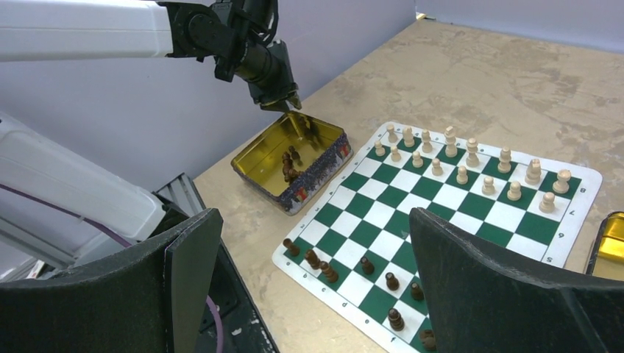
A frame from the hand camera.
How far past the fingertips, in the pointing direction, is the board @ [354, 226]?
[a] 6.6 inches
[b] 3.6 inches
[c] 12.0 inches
a
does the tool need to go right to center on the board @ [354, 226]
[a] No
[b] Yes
b
